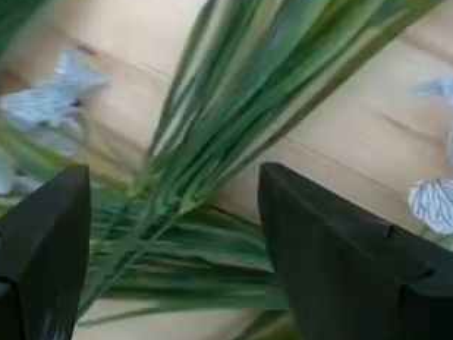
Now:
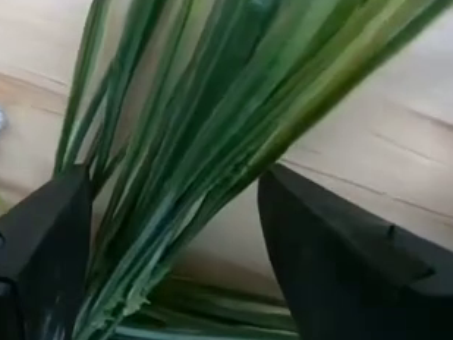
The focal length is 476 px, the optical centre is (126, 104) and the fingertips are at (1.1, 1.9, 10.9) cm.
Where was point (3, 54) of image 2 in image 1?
[110, 42]
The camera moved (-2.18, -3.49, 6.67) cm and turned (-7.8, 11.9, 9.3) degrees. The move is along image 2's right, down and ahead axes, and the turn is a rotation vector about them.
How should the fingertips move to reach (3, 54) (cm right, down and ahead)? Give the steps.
Same point in image 1: (110, 42)
Lens distortion: small
Without the rotation = (110, 42) rotated by (7.8, -11.9, -9.3) degrees = (-9, -17)
Disparity in y = -17 − 54 = -71 px
Pixels from centre = -17 − 104 = -121 px
Depth = (focal length × move down − pixels from centre × move ahead) / disparity = (476 × (-3.49) − (-121) × 6.67) / (-71) = (-1661.24 − (-807.07)) / (-71) = -854.17 / (-71) = 12.0 cm
Right of the camera = (x − centre x) × depth / focal length = (3 − 126) × 12.0 / 476 = -3.1 cm
Down from the camera = (y − centre y) × depth / focal length = (54 − 104) × 12.0 / 476 = -1.3 cm
Offset = (right, down, depth) − fingertips = (-3.1, -1.3, 12.0) − (1.1, 1.9, 10.9) = (-4.2, -3.2, 1.1) cm
If I closed now, would that point be between the fingertips? no
